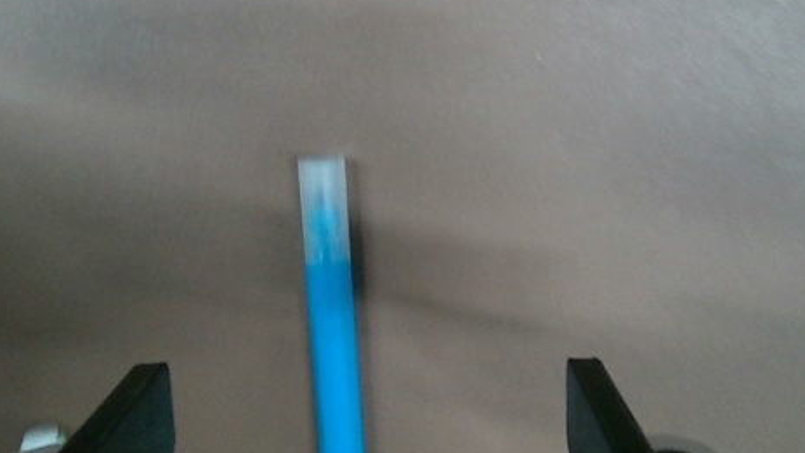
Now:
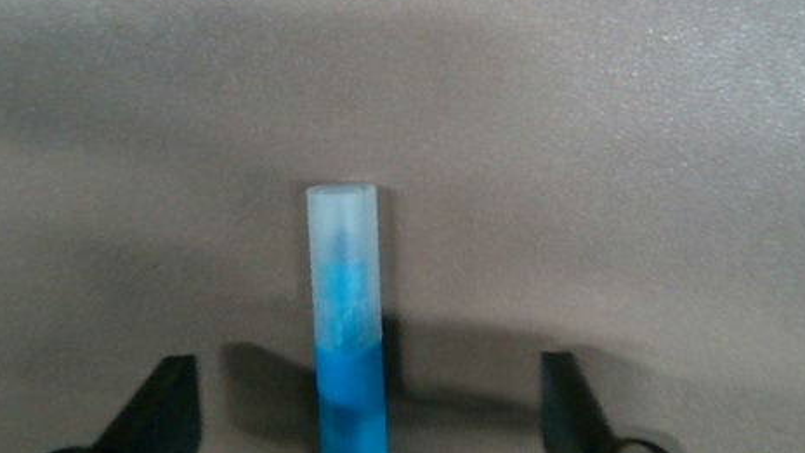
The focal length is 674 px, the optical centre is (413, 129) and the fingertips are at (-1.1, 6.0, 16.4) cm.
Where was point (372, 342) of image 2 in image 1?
[344, 268]
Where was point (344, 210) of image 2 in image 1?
[323, 174]
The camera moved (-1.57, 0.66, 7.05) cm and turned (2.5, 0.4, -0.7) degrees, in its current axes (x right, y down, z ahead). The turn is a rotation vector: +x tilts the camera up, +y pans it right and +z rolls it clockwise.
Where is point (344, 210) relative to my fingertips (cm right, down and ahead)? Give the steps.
Match in image 1: (323, 174)
Lens distortion: small
With the camera's turn undone = (323, 174) rotated by (-2.5, -0.4, 0.7) degrees = (317, 203)
Parallax in x = 317 − 344 = -27 px
Pixels from centre = 317 − 413 = -96 px
Depth = (focal length × move right − pixels from centre × move ahead) / parallax = (674 × (-1.57) − (-96) × 7.05) / (-27) = (-1058.18 − (-676.8)) / (-27) = -381.38 / (-27) = 14.1 cm
Right of the camera = (x − centre x) × depth / focal length = (344 − 413) × 14.1 / 674 = -1.4 cm
Down from the camera = (y − centre y) × depth / focal length = (210 − 129) × 14.1 / 674 = 1.7 cm
Offset = (right, down, depth) − fingertips = (-1.4, 1.7, 14.1) − (-1.1, 6.0, 16.4) = (-0.3, -4.3, -2.3) cm
Between the fingers? no
